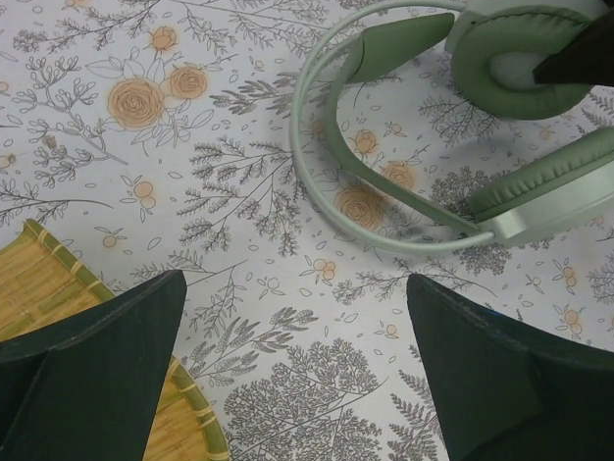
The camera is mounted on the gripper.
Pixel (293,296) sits 27.7 centimeters from the camera.
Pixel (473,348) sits 9.5 centimeters from the camera.
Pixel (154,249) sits 26.5 centimeters from the camera.
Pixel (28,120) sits 26.3 centimeters from the camera.
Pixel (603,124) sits 35.2 centimeters from the camera.
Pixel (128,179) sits 26.9 centimeters from the camera.
